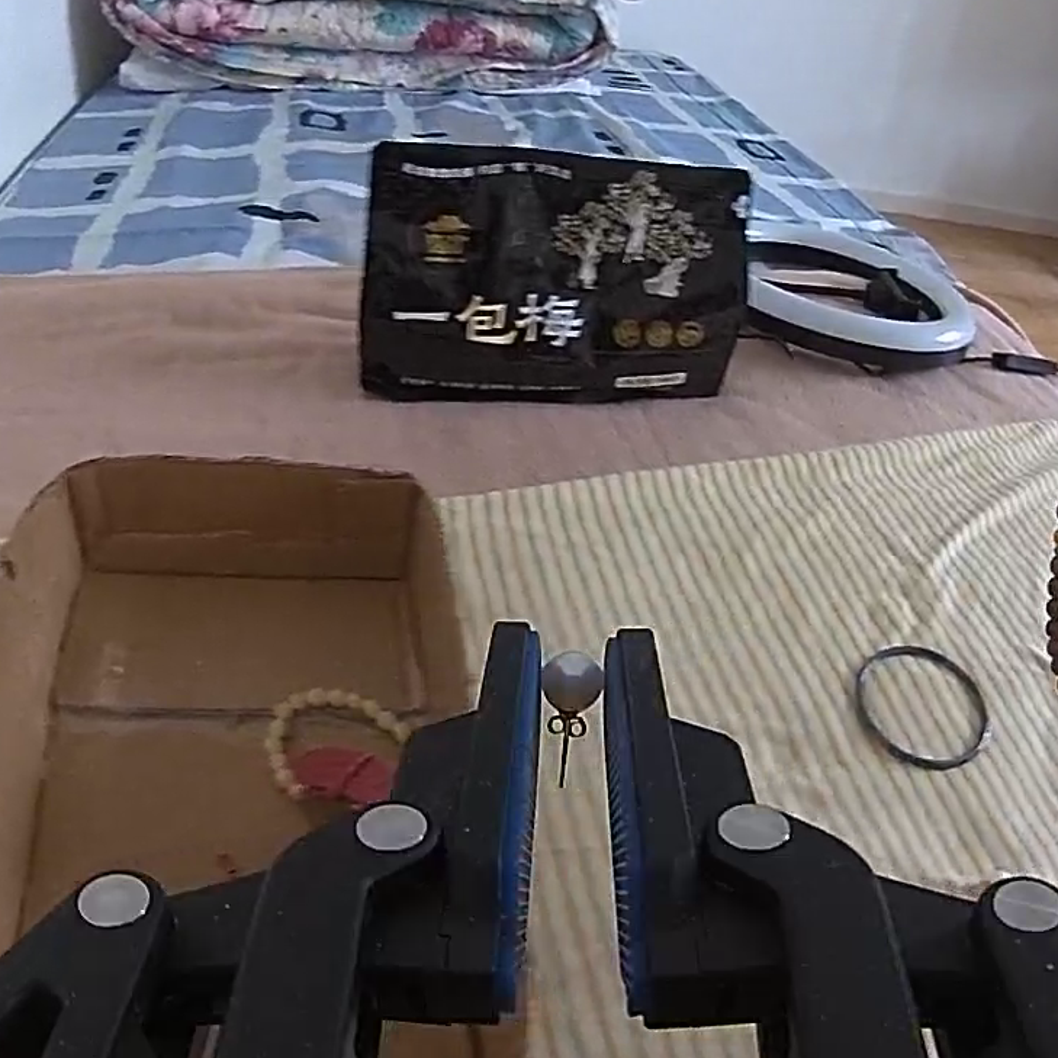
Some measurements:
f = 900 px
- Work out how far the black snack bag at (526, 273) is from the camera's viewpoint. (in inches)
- 20.3in.
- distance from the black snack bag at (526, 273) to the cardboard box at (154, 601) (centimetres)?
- 27.8cm.
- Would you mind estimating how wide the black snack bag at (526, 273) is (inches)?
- 5.8in.
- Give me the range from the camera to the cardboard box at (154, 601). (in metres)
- 0.357m.
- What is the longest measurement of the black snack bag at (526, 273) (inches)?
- 9.1in.
